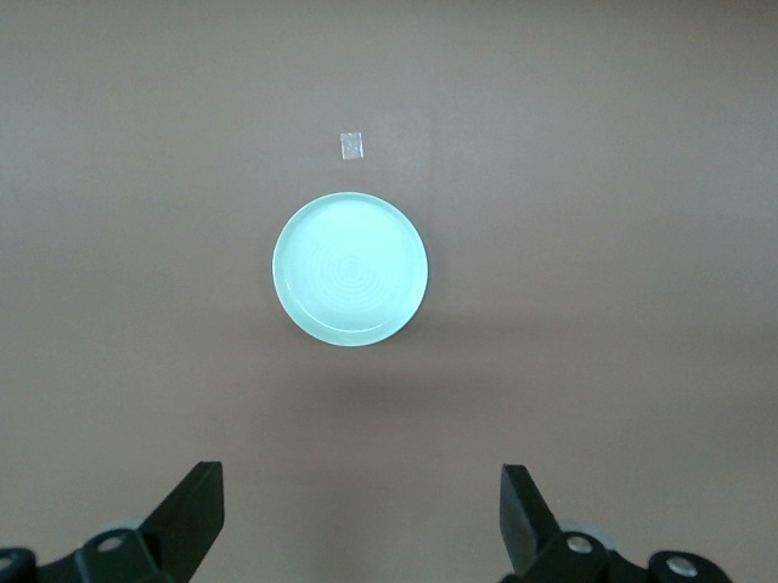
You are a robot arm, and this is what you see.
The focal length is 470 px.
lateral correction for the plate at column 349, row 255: Left.
